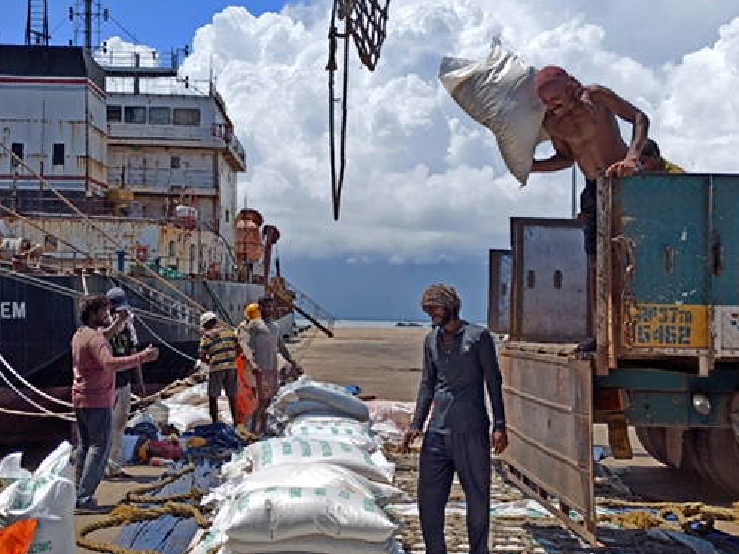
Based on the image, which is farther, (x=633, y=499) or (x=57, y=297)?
(x=57, y=297)

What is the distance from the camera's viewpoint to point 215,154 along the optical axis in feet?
75.5

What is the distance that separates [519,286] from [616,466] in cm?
240

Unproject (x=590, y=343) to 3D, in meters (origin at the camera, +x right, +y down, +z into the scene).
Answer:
(1.09, 0.33, 4.65)

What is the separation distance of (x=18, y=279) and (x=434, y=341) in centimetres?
858

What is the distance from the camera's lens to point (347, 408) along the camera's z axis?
26.7ft

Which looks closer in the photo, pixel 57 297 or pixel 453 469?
pixel 453 469

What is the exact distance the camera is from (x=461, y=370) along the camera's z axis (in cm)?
455

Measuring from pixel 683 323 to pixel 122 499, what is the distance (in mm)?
3693

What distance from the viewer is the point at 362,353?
86.4 feet

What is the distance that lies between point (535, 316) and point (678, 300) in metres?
2.50

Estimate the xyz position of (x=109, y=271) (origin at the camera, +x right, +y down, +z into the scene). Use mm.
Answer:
(-3697, -76, 12825)

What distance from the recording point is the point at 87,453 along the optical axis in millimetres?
5892

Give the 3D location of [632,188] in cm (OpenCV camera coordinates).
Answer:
(122, -41, 443)

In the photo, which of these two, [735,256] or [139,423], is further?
[139,423]

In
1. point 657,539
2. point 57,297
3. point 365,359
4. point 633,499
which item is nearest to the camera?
point 657,539

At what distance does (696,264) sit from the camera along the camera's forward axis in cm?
442

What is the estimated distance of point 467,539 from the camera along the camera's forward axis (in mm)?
5110

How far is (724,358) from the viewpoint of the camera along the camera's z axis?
14.5 ft

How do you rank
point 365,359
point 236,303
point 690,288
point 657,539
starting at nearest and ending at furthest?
point 690,288 < point 657,539 < point 236,303 < point 365,359

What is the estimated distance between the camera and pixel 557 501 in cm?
518

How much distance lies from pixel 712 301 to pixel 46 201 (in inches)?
605

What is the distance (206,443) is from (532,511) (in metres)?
3.38
